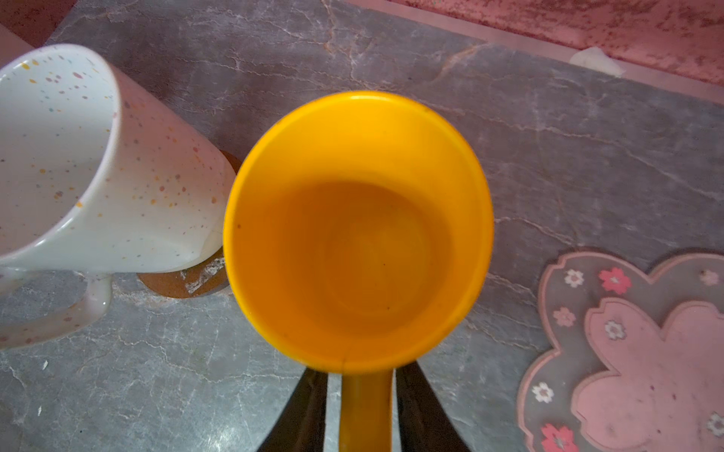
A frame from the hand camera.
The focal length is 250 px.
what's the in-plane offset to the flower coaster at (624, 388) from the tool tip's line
14.6 centimeters right, 5.1 centimeters down
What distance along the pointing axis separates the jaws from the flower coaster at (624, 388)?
2.5 centimeters
